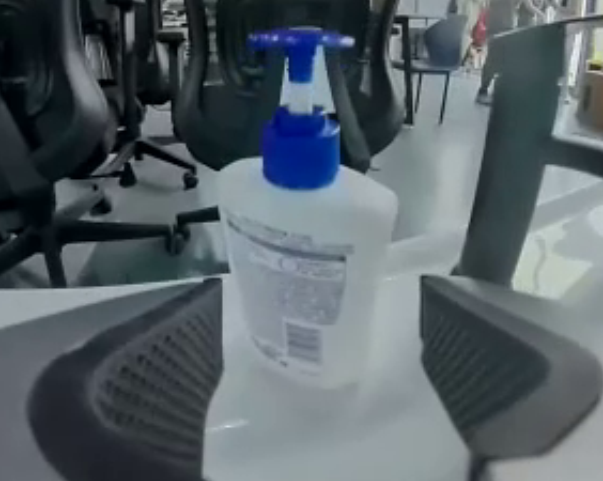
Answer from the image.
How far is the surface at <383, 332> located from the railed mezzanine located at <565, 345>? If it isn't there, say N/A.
N/A

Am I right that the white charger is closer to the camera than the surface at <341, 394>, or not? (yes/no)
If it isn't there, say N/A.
N/A

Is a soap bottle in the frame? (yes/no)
Yes

